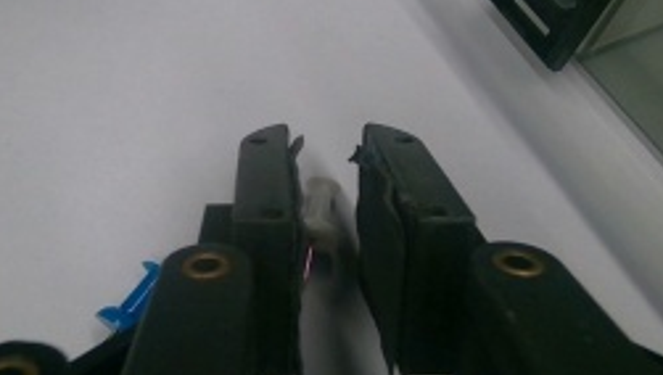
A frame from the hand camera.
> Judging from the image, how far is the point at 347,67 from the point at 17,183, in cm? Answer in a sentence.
Measured point to point, the point at 347,67 and the point at 17,183 are 7.6 cm apart.
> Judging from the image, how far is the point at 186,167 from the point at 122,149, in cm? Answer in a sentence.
Measured point to point, the point at 186,167 and the point at 122,149 are 1.5 cm apart.
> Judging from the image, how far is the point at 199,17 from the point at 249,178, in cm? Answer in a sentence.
Measured point to point, the point at 199,17 and the point at 249,178 are 6.9 cm apart.
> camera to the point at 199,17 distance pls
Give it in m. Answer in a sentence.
The point at 199,17 has a depth from the camera of 0.136 m.
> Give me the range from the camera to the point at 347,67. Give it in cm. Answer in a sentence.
The point at 347,67 lies at roughly 13.1 cm from the camera.
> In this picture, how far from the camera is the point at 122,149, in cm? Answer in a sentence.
The point at 122,149 has a depth from the camera of 11.8 cm.
